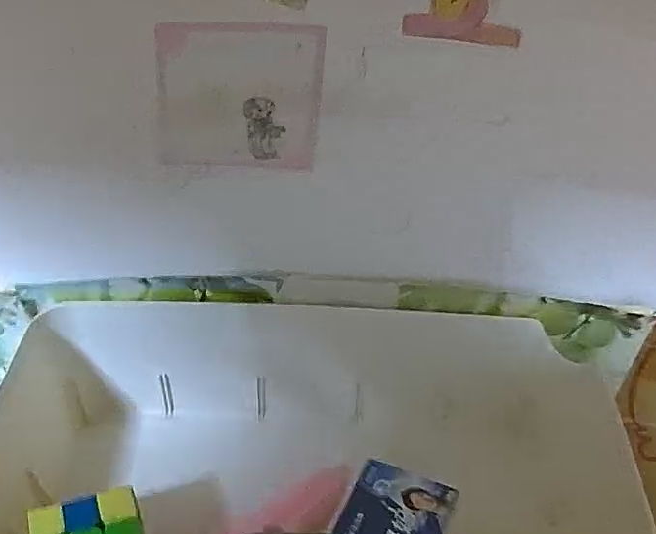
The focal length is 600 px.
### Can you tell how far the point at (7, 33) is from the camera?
Around 9.4 in.

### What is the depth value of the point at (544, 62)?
Around 9.9 in.

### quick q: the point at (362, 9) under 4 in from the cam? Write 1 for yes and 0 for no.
0

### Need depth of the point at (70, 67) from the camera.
Around 9.9 in.

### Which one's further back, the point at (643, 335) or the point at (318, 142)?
The point at (643, 335).

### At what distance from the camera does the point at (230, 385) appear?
Around 13.7 in.

